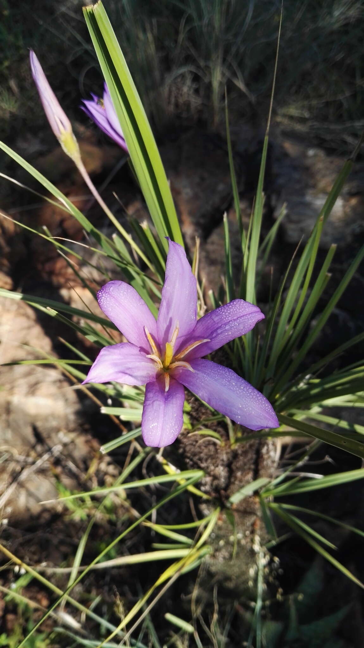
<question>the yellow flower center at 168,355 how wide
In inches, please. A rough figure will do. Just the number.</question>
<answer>1</answer>
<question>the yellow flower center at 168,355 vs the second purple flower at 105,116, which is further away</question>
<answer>second purple flower</answer>
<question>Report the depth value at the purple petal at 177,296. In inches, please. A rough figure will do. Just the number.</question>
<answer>8</answer>
